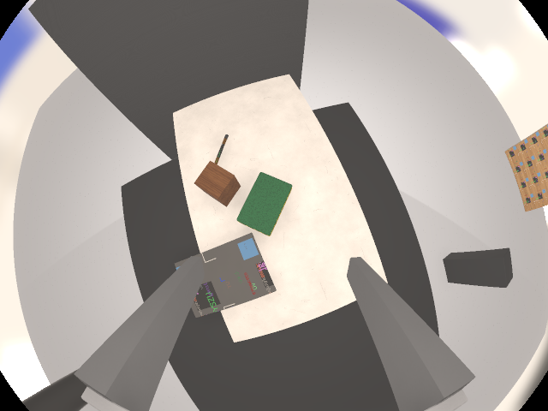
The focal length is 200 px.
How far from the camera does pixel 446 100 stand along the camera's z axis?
1401 millimetres

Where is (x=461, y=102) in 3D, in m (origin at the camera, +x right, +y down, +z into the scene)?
(2.298, -1.261, 1.411)

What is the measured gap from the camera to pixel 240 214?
387 millimetres

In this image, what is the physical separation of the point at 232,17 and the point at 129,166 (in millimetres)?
1415

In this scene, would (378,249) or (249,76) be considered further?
(249,76)

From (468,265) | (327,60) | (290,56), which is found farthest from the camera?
(327,60)

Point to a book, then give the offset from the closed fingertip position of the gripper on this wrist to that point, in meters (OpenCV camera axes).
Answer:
(231, 276), offset (-0.086, 0.101, 0.254)

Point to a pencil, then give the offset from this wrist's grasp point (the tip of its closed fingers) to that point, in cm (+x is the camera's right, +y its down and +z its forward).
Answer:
(221, 149), offset (-12.4, -17.1, 32.1)

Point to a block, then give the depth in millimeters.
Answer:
(217, 183), 359 millimeters

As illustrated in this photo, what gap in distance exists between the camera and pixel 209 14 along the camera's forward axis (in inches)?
13.36

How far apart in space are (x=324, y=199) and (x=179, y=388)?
5.466ft

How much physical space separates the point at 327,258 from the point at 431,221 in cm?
127.7

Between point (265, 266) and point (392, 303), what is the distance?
326 millimetres

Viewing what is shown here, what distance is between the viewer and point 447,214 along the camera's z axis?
44.84 inches

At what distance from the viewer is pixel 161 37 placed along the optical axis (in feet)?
1.13

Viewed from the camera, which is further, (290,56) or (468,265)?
(468,265)

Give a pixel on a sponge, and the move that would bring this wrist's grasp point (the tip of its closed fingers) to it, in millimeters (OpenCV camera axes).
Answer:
[265,204], offset (-19, -43, 270)

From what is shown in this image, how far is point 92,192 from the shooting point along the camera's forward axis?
4.158 feet

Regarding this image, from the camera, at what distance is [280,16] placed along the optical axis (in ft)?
1.35

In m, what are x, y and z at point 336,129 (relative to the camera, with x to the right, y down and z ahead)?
(0.155, -0.189, 0.457)

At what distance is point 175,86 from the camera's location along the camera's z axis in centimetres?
54.1
